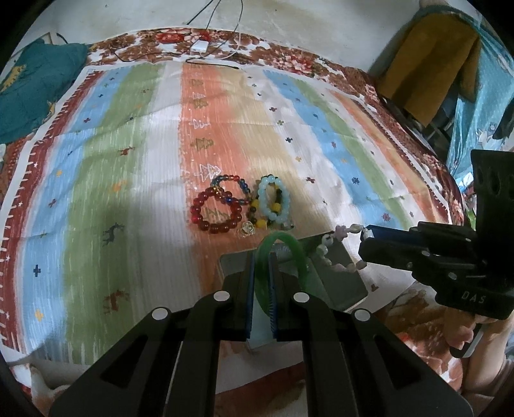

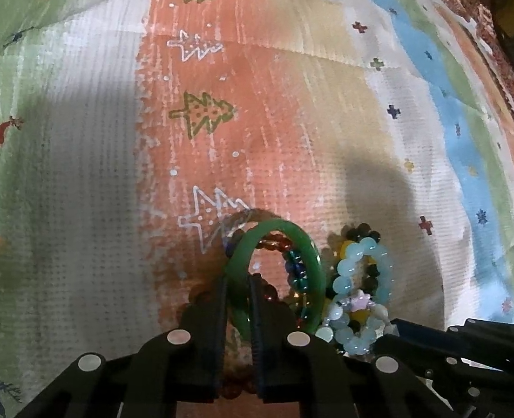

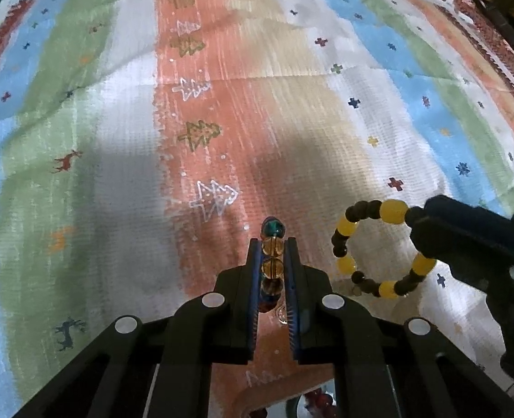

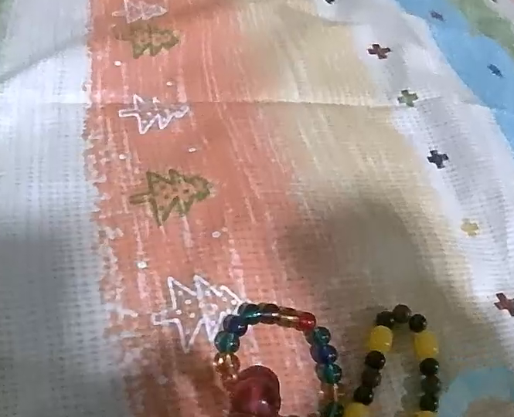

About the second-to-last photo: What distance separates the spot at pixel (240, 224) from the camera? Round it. The depth is 23 cm.
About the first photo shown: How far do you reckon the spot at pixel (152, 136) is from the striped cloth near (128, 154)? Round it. About 6 cm apart.
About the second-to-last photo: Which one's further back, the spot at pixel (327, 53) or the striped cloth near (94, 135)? The spot at pixel (327, 53) is further.
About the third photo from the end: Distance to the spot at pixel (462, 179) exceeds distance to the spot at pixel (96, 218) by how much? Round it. Something like 13 cm.
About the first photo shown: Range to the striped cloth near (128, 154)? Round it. Depth: 26 cm.
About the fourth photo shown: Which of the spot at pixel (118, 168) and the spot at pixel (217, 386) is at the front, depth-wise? That would be the spot at pixel (217, 386).
